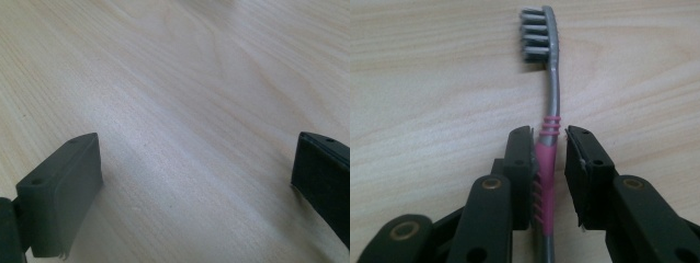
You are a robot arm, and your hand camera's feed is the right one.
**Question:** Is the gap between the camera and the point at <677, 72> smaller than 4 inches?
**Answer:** no

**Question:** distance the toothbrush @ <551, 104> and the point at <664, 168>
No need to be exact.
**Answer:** 3 inches

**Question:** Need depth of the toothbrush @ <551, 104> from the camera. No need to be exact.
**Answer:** 5 inches

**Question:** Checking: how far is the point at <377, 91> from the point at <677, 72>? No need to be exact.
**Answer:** 6 inches

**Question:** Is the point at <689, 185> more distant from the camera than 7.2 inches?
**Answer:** no

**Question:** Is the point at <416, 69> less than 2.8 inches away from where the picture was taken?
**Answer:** no

